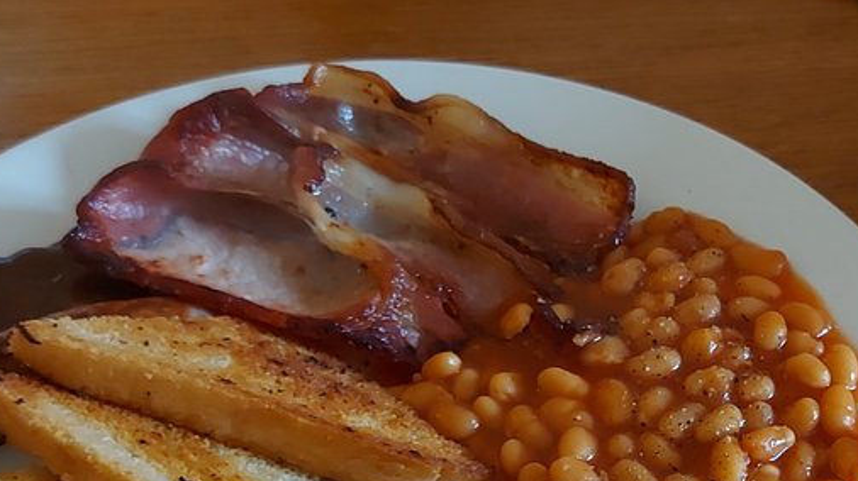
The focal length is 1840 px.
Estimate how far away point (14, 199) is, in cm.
45.9
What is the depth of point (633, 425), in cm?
42.7
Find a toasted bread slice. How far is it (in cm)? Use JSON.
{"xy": [256, 400], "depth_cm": 41.4}
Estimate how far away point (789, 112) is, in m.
0.527
